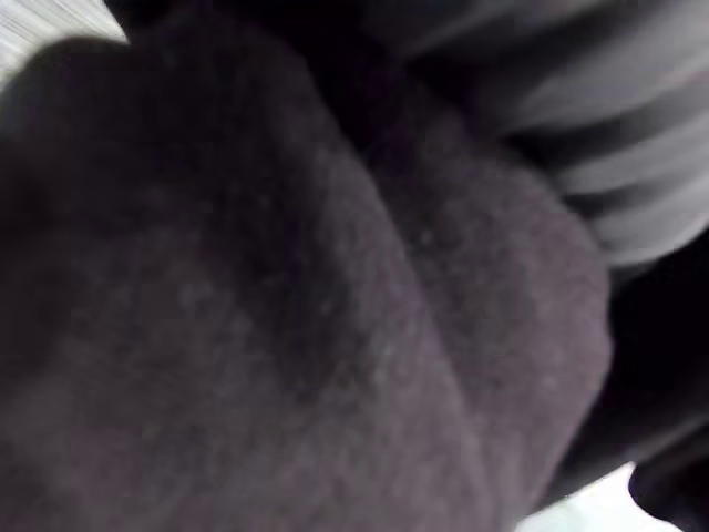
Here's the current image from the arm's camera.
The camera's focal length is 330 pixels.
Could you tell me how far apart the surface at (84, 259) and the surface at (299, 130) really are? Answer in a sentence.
Measured point to point, the surface at (84, 259) and the surface at (299, 130) are 2.1 inches apart.
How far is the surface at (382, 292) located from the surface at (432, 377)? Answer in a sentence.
In the real scene, the surface at (382, 292) and the surface at (432, 377) are separated by 0.8 inches, point to point.
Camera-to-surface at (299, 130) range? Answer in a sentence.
Measured from the camera, the surface at (299, 130) is 2.4 inches away.
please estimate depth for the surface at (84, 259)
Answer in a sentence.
The distance between the camera and the surface at (84, 259) comes out to 2.8 inches.
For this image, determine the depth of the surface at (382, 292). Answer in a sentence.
The surface at (382, 292) has a depth from the camera of 2.6 inches.
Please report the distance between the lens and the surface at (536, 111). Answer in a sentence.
The distance between the lens and the surface at (536, 111) is 2.8 inches.
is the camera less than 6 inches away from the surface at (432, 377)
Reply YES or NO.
YES
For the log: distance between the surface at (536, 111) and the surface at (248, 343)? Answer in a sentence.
The distance of the surface at (536, 111) from the surface at (248, 343) is about 3.1 inches.
